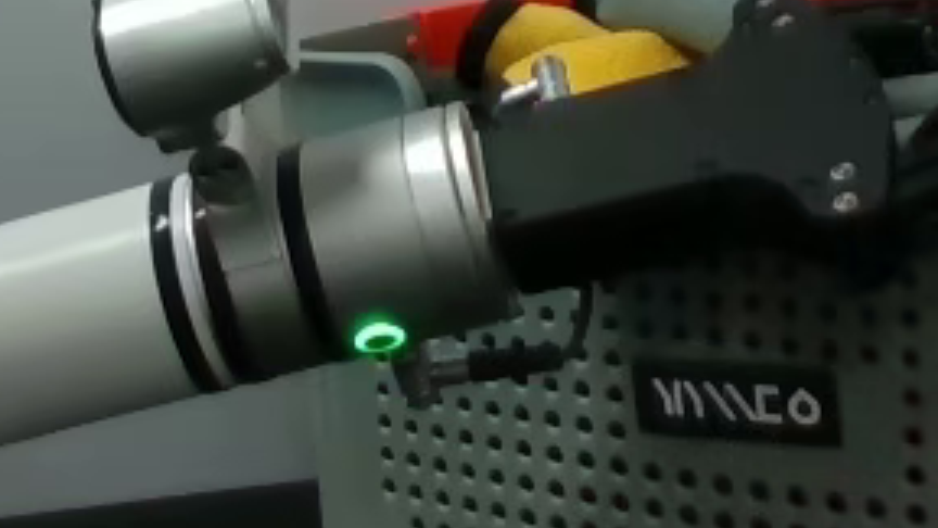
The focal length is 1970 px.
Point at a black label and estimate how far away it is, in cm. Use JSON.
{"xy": [737, 405], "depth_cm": 52.9}
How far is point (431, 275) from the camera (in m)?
0.47
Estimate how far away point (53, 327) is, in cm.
48.5
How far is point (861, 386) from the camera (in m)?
0.51
